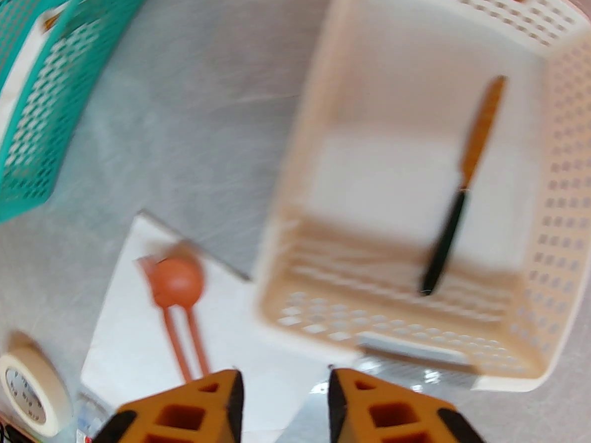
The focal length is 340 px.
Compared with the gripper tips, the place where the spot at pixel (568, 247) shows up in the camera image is higher.
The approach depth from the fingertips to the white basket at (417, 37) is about 8.4 inches.
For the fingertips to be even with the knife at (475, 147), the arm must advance 6.4 inches.
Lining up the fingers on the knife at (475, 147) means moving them 5.9 inches to the right and 0.9 inches up.
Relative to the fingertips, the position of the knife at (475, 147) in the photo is higher.
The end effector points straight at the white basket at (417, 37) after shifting 4.4 inches to the right and 4.0 inches up.
